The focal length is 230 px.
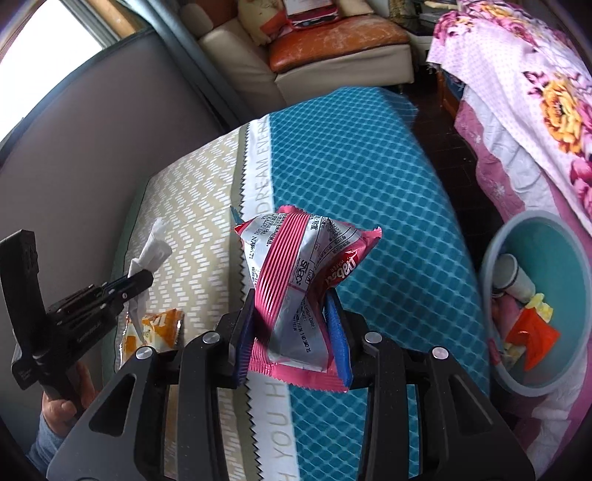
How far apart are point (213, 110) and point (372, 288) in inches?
43.93

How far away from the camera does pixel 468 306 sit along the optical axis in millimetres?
138

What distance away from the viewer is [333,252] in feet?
0.380

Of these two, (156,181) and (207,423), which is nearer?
(207,423)

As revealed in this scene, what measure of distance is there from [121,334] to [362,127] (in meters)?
0.502

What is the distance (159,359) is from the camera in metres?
0.063

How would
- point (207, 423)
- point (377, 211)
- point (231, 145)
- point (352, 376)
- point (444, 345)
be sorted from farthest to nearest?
point (231, 145), point (377, 211), point (444, 345), point (352, 376), point (207, 423)

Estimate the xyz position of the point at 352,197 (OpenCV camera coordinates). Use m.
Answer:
(0.061, -0.042, 0.227)

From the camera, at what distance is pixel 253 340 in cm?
9.4

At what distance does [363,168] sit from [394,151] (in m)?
0.045

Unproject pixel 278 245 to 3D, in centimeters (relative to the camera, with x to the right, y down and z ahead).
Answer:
(-0.7, 0.3, 11.0)

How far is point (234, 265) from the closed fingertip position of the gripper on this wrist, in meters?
0.139

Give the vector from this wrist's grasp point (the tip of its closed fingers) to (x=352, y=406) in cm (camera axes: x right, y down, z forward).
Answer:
(4.7, 9.9, 1.4)

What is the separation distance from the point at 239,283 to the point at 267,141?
21.8 cm

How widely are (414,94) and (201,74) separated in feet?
3.600

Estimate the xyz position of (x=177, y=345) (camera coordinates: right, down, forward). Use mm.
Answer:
(-142, 132, 232)

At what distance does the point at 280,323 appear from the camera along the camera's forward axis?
0.097 metres

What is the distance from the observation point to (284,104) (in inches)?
37.62

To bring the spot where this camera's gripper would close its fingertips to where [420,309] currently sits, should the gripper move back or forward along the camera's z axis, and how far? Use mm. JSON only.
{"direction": "forward", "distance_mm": 28}

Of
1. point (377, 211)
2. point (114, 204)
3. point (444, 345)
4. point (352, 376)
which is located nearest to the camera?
point (352, 376)

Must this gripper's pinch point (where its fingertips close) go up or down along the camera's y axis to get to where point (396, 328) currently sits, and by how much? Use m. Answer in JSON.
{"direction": "down", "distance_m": 0.036}

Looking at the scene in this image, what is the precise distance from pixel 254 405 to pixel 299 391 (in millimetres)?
50

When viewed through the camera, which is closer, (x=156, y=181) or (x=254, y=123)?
(x=254, y=123)

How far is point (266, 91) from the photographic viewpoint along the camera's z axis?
882 mm

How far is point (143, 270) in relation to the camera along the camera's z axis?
0.185 metres

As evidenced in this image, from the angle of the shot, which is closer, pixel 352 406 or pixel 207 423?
pixel 207 423

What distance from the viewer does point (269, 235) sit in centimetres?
11.5
